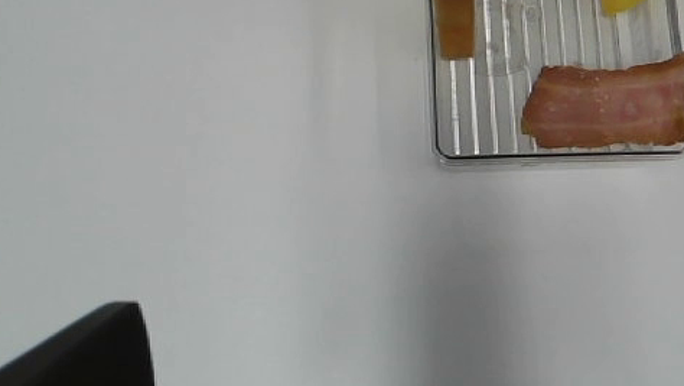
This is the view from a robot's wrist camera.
TCP lateral offset to the bacon strip at (676, 99) = right 12.7 cm
the bacon strip at (676, 99) approach depth from the jaw tips = 25.2 cm
